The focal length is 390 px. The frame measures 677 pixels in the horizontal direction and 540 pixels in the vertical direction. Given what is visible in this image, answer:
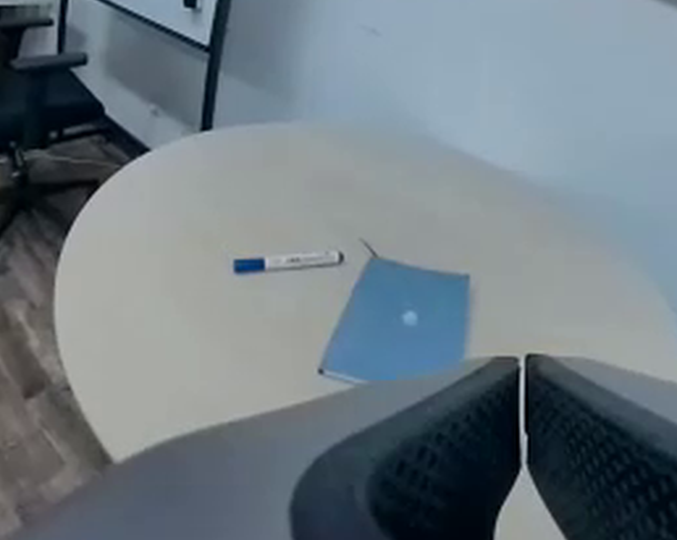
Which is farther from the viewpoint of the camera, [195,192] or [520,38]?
[520,38]

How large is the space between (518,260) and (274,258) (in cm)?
42.7

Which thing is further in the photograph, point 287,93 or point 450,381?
point 287,93

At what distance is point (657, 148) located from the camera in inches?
30.74

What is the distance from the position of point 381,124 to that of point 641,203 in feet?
2.838

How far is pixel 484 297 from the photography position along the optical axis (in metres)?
0.608

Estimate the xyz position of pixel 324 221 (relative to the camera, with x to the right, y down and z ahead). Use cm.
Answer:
(-2.6, -8.3, 72.2)

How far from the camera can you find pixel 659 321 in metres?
0.580

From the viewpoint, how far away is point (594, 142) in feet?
2.893

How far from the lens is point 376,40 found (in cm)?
114.3

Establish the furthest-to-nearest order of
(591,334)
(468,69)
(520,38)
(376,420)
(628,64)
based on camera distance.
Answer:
(468,69)
(520,38)
(628,64)
(591,334)
(376,420)

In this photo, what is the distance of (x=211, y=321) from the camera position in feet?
1.717

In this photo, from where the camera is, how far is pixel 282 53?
4.550ft

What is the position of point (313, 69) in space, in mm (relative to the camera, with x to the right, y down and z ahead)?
(-126, -680, 1333)

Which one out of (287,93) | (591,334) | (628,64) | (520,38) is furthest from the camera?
(287,93)

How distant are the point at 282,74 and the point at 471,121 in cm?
75.4

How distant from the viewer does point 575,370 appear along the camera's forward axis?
94mm

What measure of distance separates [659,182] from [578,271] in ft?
1.567

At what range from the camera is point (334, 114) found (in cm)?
135.6

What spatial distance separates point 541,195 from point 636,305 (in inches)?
18.09

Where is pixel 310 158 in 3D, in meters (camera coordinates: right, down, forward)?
(-0.070, -0.247, 0.921)

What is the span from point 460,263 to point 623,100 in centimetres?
67.9

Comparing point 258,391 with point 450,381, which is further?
point 258,391
